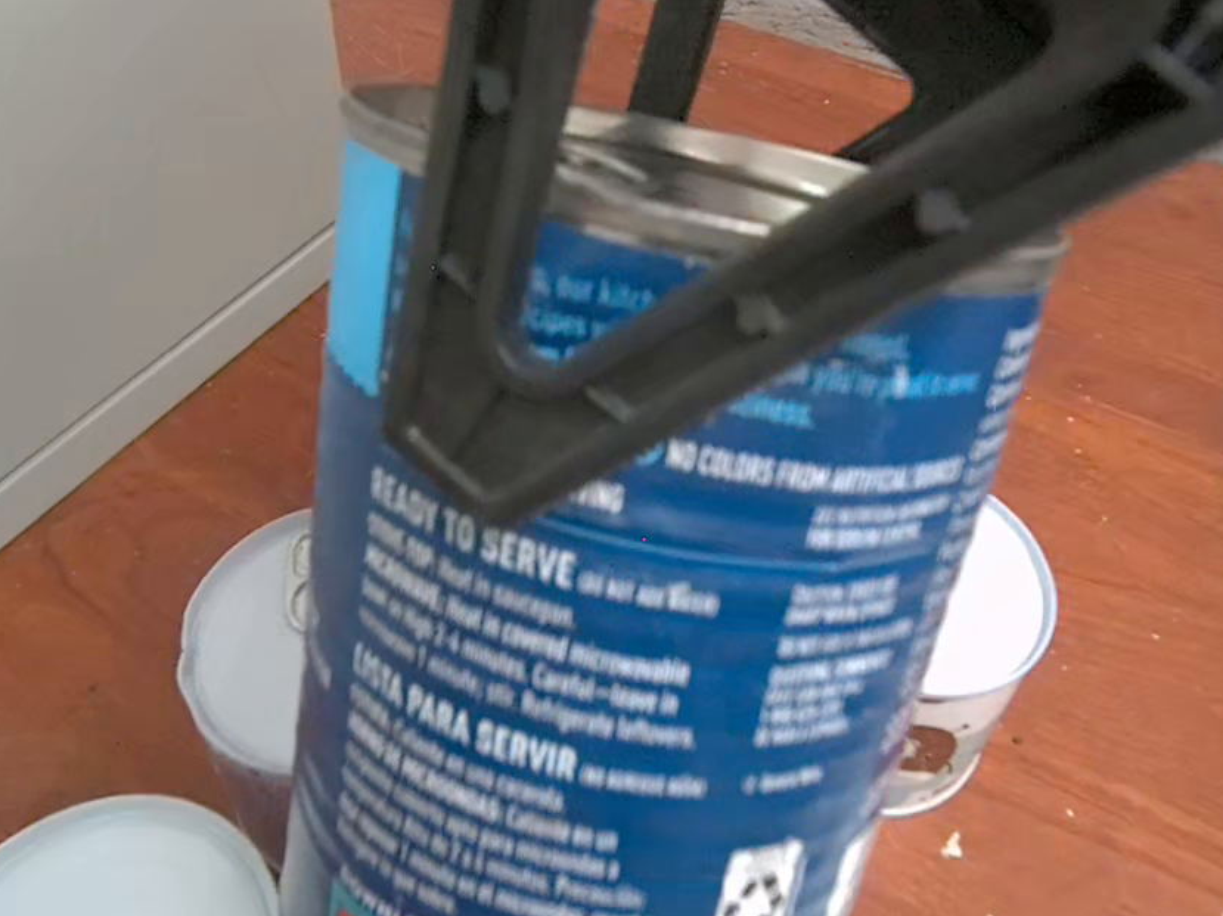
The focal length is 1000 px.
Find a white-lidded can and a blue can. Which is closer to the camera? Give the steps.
White-lidded can: pixel (999, 605), depth ≈ 26.2 cm
Blue can: pixel (605, 716), depth ≈ 10.0 cm
Compare the depths: 10.0 < 26.2
Closer to the camera: blue can
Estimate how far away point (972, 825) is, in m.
0.285
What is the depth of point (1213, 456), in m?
0.390
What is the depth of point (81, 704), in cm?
29.9
